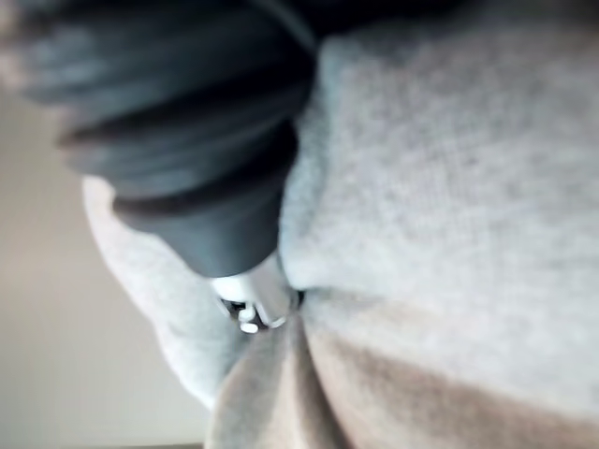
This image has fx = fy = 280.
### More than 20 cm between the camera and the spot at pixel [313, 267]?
no

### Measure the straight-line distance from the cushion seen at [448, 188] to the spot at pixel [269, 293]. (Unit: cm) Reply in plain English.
Looks like 5.2 cm.

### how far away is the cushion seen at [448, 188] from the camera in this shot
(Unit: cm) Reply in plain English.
Around 5.4 cm.

